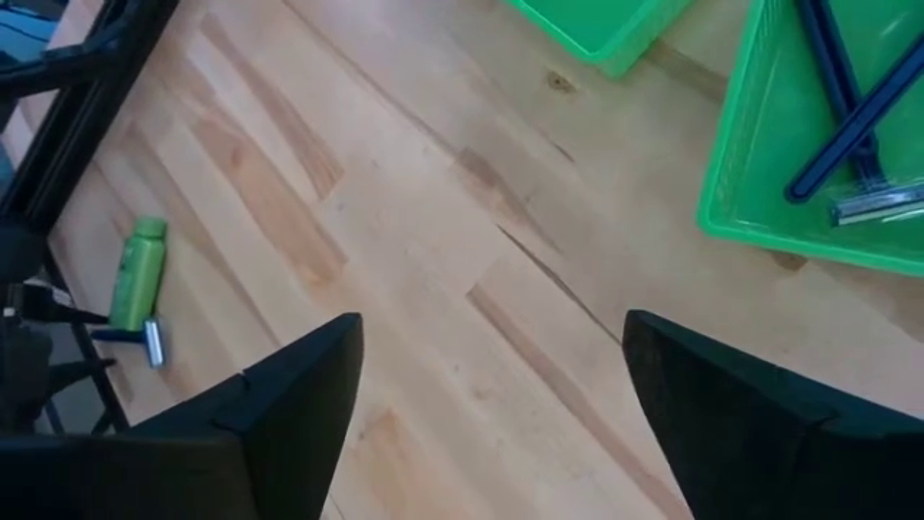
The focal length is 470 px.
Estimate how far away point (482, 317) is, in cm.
27.4
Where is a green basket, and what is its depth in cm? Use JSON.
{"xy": [777, 127], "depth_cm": 21.4}
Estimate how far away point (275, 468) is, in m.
0.065
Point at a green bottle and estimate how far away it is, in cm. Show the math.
Pixel: (146, 247)
Opposite edges: (127, 329), (151, 219)
Size in pixels = √((151 − 127)² + (329 − 219)²) = 113 px
Actual size ≈ 9.7 cm
Distance from the camera = focal length × actual size ÷ size in pixels = 470 × 9.7 ÷ 113 = 40.3 cm
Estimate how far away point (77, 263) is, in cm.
48.4
